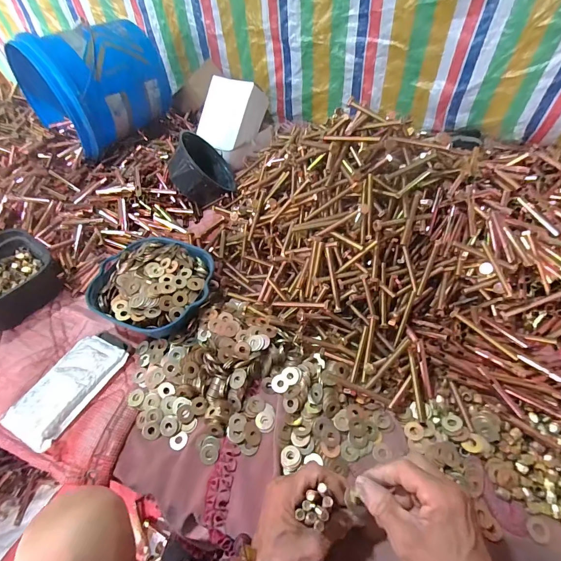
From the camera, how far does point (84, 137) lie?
30.14 inches

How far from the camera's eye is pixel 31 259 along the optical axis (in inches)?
24.45

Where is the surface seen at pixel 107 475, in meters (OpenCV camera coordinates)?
(-0.227, 0.255, 0.442)

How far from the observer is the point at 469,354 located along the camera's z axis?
51.1 cm

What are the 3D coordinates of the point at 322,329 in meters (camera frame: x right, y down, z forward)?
(0.068, 0.079, 0.550)

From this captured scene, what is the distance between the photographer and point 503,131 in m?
0.861

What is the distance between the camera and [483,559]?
270 mm

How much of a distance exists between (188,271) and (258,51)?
0.729 metres

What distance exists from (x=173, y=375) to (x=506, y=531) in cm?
45.0

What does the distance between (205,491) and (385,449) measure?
9.30 inches

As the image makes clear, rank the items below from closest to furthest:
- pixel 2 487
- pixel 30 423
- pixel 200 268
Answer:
1. pixel 30 423
2. pixel 200 268
3. pixel 2 487

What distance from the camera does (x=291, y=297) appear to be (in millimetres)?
584

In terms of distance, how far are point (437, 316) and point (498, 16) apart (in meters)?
0.646

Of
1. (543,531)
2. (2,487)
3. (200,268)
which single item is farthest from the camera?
(2,487)

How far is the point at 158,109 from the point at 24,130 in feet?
1.264

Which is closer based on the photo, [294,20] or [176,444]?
[176,444]

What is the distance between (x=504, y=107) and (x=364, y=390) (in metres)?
0.790

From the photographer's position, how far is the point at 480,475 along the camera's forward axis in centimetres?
41.9

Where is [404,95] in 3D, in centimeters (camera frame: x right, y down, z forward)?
(33.1, -49.4, 90.6)

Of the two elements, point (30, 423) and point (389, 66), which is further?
point (389, 66)

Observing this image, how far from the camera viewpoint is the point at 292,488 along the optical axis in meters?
0.346

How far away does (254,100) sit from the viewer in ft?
2.725

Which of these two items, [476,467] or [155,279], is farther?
[155,279]
